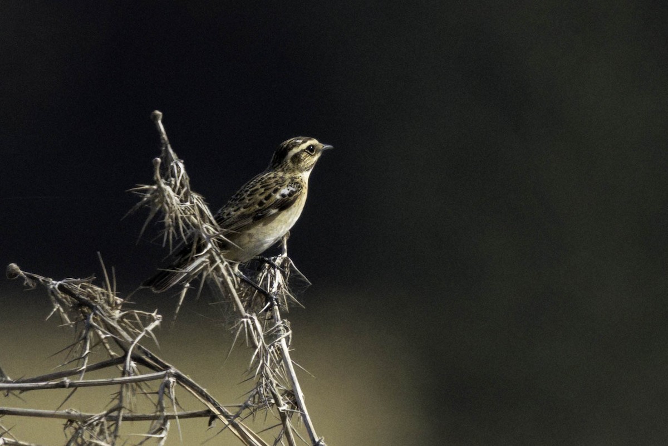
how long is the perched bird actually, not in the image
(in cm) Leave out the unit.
12.5
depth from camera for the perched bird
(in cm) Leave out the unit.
64.7
